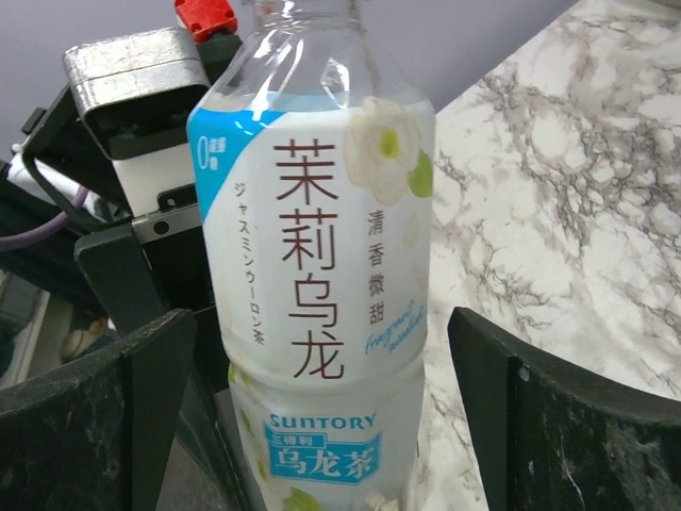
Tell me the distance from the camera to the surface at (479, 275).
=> 0.561 m
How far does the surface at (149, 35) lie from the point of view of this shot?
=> 0.149 m
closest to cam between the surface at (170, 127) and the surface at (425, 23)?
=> the surface at (170, 127)
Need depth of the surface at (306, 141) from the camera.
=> 0.084 m
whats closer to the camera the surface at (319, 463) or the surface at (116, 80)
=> the surface at (319, 463)
